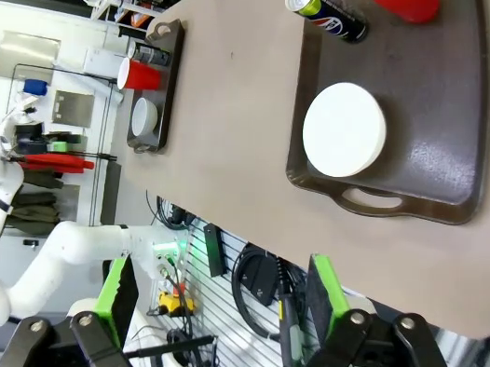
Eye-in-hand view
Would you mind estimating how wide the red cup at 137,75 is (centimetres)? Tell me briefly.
Somewhere near 8.1 centimetres.
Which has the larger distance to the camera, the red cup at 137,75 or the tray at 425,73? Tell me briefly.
The red cup.
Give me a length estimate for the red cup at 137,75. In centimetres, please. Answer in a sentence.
I'd say 13.0 centimetres.
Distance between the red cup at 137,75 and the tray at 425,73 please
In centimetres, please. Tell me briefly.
roughly 79.5 centimetres
